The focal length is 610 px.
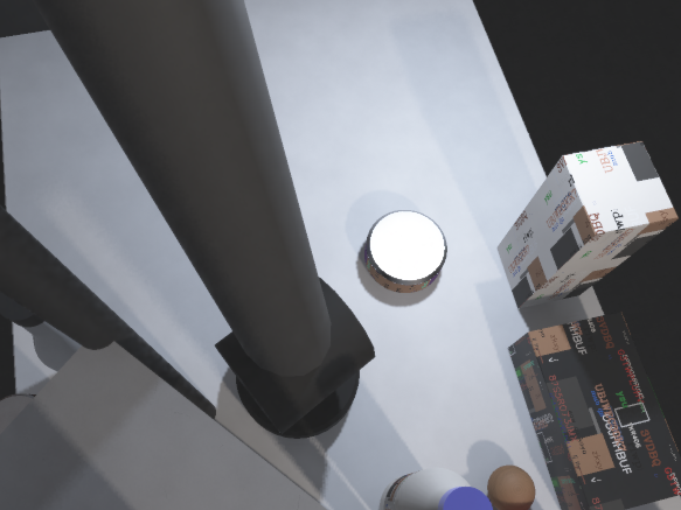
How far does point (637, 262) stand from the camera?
1.40 meters

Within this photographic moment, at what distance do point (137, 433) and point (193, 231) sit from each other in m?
0.10

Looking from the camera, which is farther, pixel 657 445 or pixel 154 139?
pixel 657 445

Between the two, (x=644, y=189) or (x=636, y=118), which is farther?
(x=636, y=118)

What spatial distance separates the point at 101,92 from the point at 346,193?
1.577 feet

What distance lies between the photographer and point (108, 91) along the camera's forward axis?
0.728 ft

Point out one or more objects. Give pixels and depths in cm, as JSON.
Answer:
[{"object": "bottle", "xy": [435, 504], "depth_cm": 38.9}, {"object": "ball", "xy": [511, 489], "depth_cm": 54.4}, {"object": "can", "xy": [405, 251], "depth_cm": 63.3}, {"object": "box", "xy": [597, 418], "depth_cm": 54.6}]

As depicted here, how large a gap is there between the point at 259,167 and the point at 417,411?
40.1cm

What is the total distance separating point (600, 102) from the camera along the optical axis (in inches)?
61.29

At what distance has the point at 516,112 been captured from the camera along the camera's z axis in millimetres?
744

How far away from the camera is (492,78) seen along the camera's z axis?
0.76m

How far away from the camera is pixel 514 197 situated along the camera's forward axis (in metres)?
0.70

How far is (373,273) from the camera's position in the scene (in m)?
0.64

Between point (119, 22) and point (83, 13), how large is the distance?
0.01 m

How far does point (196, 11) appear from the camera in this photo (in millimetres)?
202

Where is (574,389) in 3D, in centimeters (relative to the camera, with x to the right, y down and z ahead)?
(21.2, 12.2, 55.5)

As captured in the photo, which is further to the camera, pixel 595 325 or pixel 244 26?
pixel 595 325

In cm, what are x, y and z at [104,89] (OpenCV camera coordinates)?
(-8.5, -6.0, 22.1)
